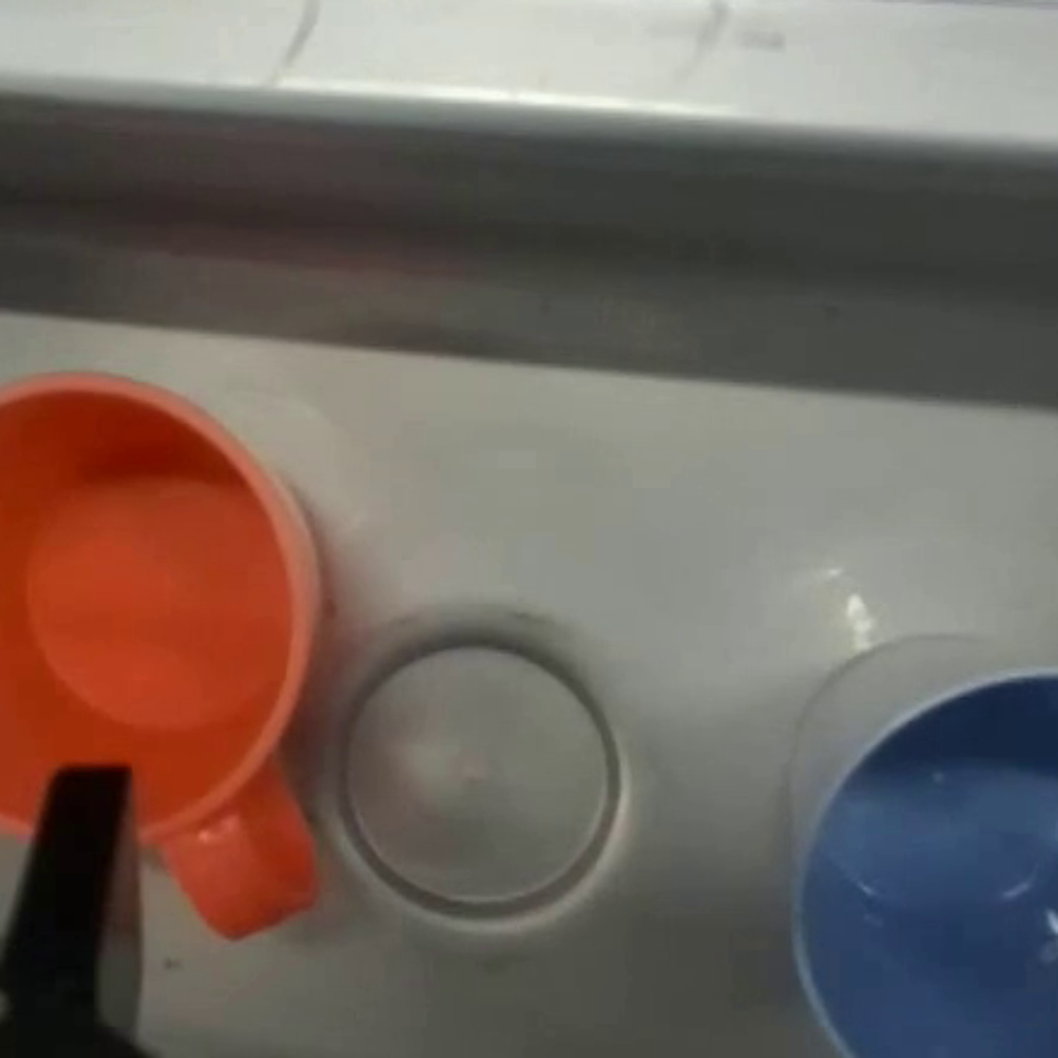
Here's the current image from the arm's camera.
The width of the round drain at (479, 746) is 4 cm.
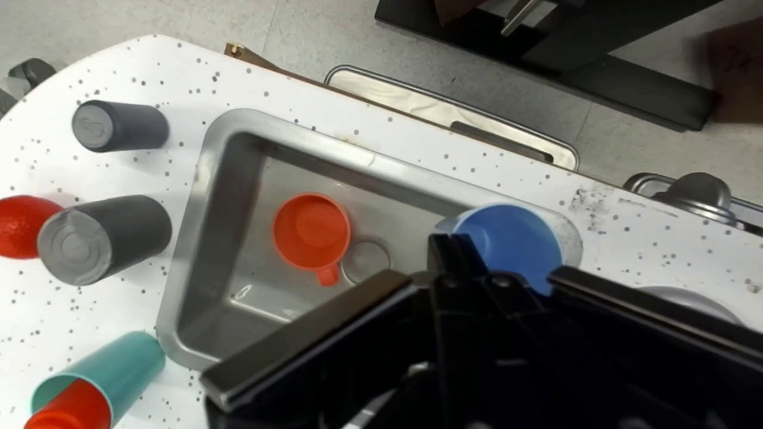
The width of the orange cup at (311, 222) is 6 cm.
